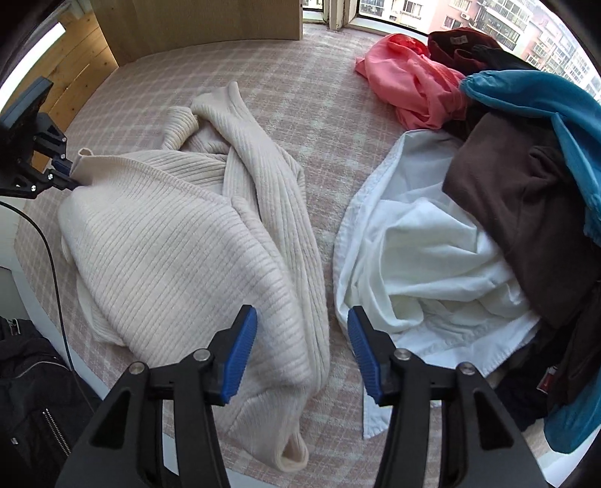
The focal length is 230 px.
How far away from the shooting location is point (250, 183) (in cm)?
17.3

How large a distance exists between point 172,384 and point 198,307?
73 millimetres

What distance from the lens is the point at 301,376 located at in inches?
4.76

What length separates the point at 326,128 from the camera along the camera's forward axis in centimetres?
21.8

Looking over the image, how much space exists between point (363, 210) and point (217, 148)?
0.482 ft

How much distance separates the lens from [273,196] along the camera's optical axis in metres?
0.17

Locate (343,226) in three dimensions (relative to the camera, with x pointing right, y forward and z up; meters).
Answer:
(0.034, 0.181, 0.019)

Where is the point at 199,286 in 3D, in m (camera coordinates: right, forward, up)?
(-0.063, 0.133, -0.022)

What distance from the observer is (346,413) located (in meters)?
0.16

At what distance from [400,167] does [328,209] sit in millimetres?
76

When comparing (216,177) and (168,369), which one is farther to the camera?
(216,177)

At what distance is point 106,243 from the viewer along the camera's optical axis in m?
0.13

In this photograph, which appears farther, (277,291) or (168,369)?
(277,291)

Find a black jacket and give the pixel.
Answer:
[30, 405]

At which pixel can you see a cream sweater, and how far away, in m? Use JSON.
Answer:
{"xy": [180, 240], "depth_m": 0.138}

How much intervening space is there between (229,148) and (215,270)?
122 mm

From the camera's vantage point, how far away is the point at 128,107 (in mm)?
262

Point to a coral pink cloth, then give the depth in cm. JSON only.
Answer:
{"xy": [409, 86], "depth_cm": 17.3}

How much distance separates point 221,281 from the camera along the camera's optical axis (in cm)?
13.3

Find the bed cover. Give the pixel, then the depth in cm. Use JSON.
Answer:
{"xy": [323, 113], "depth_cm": 22.3}

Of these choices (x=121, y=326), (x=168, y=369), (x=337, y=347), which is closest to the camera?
(x=168, y=369)
